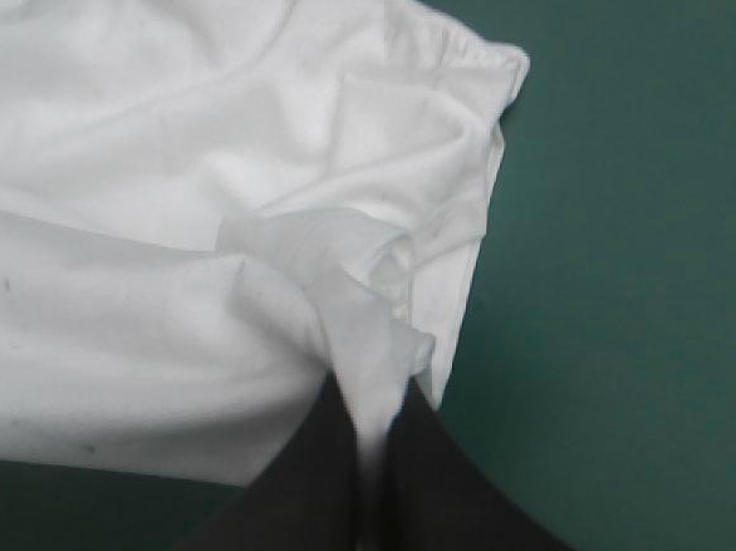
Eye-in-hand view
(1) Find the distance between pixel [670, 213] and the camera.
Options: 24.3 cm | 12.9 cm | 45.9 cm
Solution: 24.3 cm
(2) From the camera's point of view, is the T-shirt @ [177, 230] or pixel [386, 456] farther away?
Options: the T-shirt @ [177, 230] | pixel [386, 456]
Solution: the T-shirt @ [177, 230]
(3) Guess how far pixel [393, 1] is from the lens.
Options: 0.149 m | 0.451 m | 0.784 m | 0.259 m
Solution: 0.259 m
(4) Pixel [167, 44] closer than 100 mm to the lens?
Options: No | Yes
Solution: No
